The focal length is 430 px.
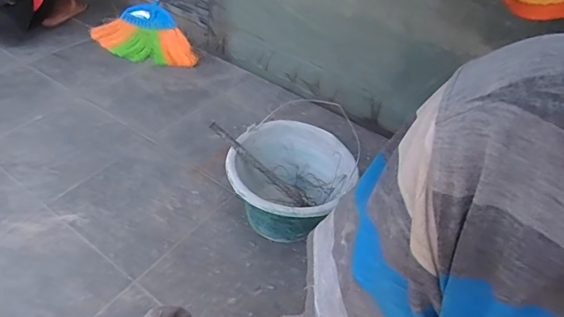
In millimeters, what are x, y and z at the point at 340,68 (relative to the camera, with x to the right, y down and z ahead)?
(161, -246, 1179)

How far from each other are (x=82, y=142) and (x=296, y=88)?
2.034 feet

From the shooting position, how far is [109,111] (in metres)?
1.173

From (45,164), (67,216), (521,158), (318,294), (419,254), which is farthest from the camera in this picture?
(45,164)

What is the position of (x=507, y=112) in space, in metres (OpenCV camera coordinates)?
(0.091, -0.019, 0.175)

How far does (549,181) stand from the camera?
6.79 inches

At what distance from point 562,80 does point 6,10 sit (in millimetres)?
1470

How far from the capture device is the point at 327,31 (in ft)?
3.922

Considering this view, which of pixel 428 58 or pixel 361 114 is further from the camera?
pixel 361 114

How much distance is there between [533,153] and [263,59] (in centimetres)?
122.0

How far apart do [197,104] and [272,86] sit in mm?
250

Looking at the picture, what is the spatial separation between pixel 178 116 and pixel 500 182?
1.091m

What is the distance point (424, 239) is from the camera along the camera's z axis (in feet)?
0.702

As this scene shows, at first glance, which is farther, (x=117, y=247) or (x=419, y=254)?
(x=117, y=247)

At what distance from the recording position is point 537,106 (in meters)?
0.169

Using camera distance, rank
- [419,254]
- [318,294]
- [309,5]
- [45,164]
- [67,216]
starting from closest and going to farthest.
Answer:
1. [419,254]
2. [318,294]
3. [67,216]
4. [45,164]
5. [309,5]

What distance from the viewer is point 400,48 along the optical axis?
1090mm

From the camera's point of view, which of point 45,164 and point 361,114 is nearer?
point 45,164

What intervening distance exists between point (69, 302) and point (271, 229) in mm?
405

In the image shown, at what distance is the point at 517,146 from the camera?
0.576ft

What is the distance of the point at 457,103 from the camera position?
196 millimetres

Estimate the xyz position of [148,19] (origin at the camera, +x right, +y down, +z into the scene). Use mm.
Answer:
(-422, -441, 1365)

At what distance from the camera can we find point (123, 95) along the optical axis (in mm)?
1228
